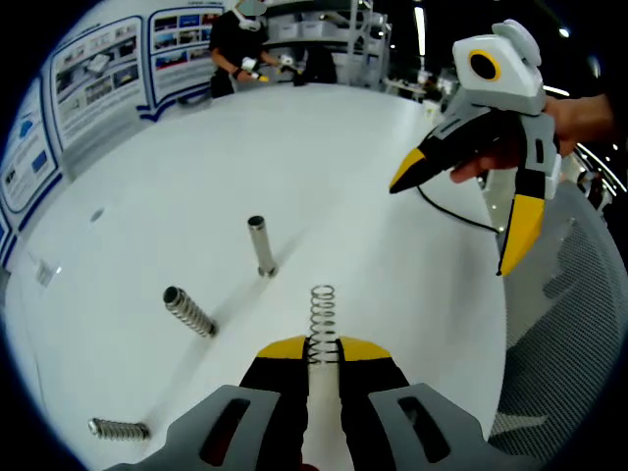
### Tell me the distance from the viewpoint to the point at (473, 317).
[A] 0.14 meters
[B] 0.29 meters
[A] 0.14 meters

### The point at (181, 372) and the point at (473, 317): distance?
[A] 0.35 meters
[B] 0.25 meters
[B] 0.25 meters

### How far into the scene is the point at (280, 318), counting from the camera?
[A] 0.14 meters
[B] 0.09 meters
[A] 0.14 meters

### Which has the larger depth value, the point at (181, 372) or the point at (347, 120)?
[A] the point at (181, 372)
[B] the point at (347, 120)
[B] the point at (347, 120)

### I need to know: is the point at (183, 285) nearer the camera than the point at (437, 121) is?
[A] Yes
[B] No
[A] Yes

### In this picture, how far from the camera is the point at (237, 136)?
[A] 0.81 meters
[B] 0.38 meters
[B] 0.38 meters

